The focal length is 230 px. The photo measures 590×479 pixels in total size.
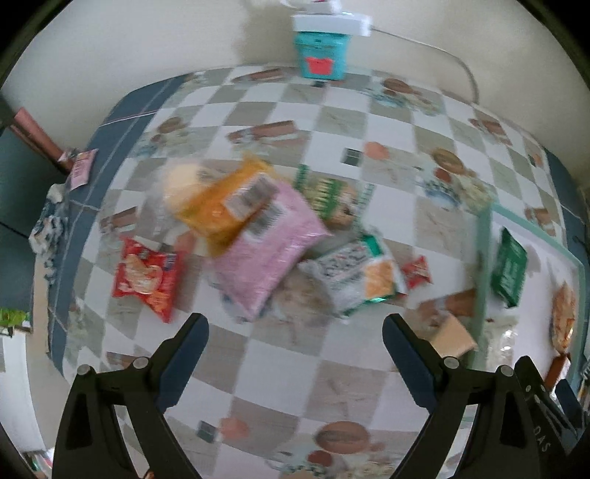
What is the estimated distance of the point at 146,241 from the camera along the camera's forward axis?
9.28 inches

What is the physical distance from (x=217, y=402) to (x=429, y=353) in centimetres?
19.6

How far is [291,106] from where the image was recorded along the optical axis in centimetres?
27.5

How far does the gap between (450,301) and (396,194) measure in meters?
0.126

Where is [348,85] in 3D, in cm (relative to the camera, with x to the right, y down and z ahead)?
(8.8, -27.1, 28.4)

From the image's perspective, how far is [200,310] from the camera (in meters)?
0.206

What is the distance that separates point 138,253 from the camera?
0.654 ft

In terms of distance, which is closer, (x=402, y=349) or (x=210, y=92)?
(x=402, y=349)

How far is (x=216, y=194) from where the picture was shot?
7.41 inches

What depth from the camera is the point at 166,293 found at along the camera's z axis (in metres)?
0.197

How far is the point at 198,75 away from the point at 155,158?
24.5 cm

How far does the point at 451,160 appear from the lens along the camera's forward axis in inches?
8.91

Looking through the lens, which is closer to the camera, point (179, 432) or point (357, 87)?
point (179, 432)

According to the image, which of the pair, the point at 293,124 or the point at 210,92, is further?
the point at 210,92

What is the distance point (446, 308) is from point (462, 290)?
1.16 inches

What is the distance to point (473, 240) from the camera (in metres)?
0.196

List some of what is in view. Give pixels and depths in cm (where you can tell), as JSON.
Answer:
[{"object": "green-and-white packet", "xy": [358, 273], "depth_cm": 17.4}, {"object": "orange packet", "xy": [225, 199], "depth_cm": 18.8}, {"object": "pink packet", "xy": [269, 243], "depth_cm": 17.5}, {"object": "red packet", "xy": [148, 276], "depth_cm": 18.8}, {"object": "teal box", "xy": [323, 55]}]

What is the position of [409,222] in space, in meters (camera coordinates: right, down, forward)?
(0.118, -0.031, 0.209)
